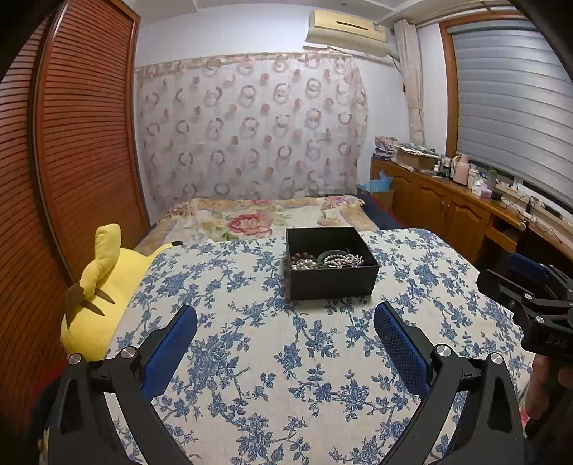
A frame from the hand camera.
The surface at (264,152) lies at roughly 2.01 m from the camera.
The surface at (138,170) lies at roughly 1.06 m from the camera.
The floral-print tablecloth @ (272,342) lies at roughly 0.25 m from the camera.
The surface at (135,253) lies at roughly 0.57 m from the camera.
The surface at (222,193) lies at roughly 2.12 m from the camera.
The surface at (272,63) lies at roughly 1.58 m from the camera.
